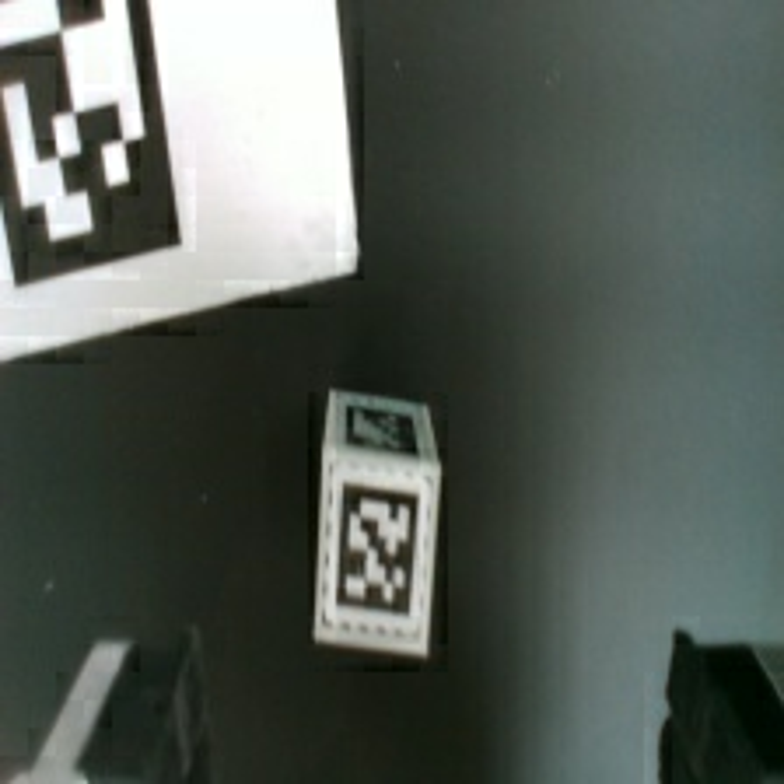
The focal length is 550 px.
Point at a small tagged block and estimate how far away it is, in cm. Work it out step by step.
Location: (379, 460)
Opposite edges: (319, 521), (434, 527)
Apparent size = √((434 - 319)² + (527 - 521)²) = 115 px
Physical size ≈ 3.0 cm
Distance = focal length × physical size / apparent size = 550 × 3.0 / 115 = 14.3 cm
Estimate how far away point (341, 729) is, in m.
0.185
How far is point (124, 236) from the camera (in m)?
0.157
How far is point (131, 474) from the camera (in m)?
0.168
